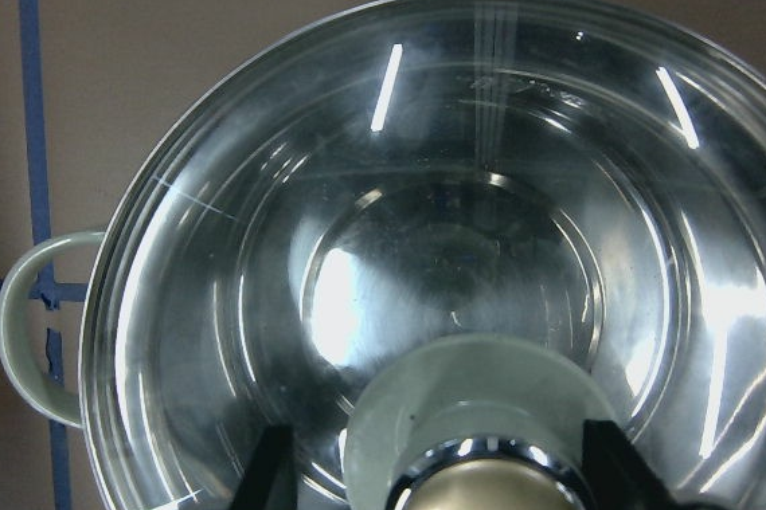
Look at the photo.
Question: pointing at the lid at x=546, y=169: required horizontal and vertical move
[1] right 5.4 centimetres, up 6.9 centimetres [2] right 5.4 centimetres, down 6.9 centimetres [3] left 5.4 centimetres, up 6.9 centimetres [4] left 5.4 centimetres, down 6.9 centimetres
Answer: 1

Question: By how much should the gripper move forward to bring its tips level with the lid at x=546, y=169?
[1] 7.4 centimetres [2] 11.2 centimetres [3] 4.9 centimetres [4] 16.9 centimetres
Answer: 2

